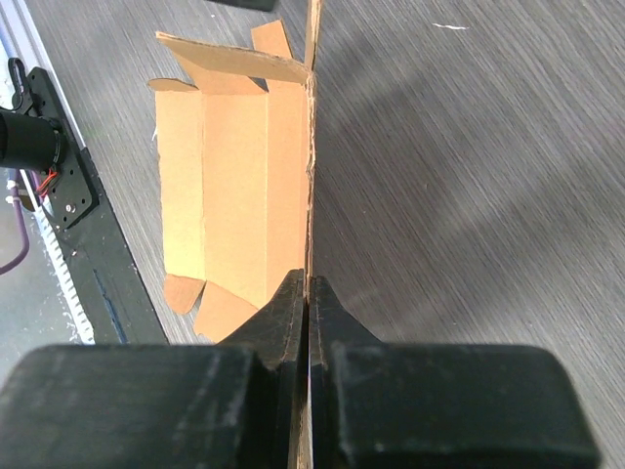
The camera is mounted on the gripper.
- I need to know which is nearer the camera, point (x=115, y=29) or the open box panels @ (x=234, y=186).
- the open box panels @ (x=234, y=186)
- I need to know which is nearer the camera, point (x=600, y=280) or point (x=215, y=96).
- point (x=600, y=280)
- I need to know which is nearer the camera, point (x=599, y=416) or point (x=18, y=162).
- point (x=599, y=416)
- I need to know which is nearer the camera, point (x=312, y=296) or point (x=608, y=27).
- point (x=312, y=296)
- How far apart, point to point, are the open box panels @ (x=234, y=186) and point (x=608, y=27) in inches?
- 11.2 in
